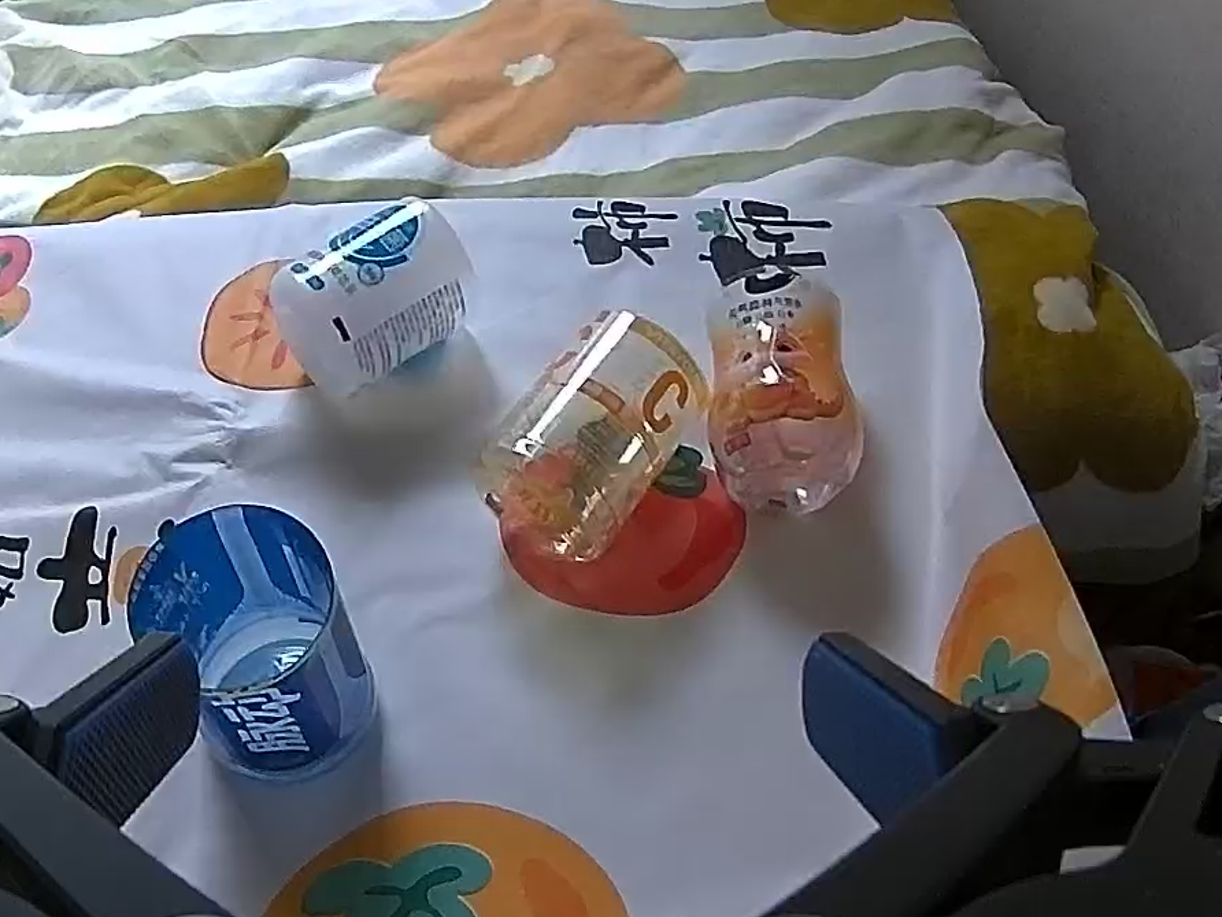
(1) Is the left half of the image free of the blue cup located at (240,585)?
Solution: no
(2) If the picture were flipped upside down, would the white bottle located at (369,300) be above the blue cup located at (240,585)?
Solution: no
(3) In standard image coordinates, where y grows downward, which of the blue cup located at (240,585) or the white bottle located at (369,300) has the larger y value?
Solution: the blue cup
